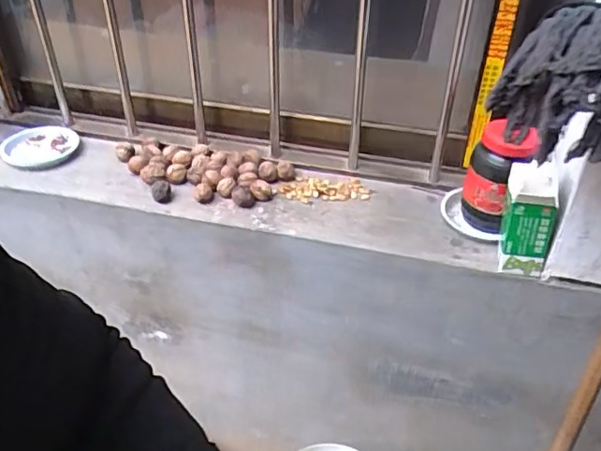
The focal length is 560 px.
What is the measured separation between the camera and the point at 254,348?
103.7 centimetres

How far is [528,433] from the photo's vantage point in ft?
3.267

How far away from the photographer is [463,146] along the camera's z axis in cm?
98.5

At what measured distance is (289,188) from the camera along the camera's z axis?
933mm

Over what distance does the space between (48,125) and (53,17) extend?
0.206 m

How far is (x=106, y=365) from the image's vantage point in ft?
1.174

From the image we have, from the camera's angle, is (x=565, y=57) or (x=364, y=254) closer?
(x=565, y=57)

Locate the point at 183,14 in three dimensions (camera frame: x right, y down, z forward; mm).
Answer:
(-190, -341, 908)

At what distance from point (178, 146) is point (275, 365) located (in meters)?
0.441

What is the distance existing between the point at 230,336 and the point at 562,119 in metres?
0.697

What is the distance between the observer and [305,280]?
88.0 cm

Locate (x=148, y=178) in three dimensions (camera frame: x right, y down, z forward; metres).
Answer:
(-0.255, -0.079, 0.942)

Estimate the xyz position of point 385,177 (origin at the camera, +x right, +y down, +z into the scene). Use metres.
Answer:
(0.144, -0.082, 0.954)

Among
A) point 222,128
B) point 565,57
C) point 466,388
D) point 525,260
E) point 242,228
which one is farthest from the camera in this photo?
point 222,128

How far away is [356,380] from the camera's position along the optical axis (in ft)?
3.329

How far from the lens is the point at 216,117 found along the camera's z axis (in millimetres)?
1048

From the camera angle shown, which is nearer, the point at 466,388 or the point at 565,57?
the point at 565,57

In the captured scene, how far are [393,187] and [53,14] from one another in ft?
2.336

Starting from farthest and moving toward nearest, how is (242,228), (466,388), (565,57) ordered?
(466,388) > (242,228) > (565,57)

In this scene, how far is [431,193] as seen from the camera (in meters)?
0.930

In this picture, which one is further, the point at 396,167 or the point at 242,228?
the point at 396,167

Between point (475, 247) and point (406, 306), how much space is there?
13.7 cm

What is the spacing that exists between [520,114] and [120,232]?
65.1 cm
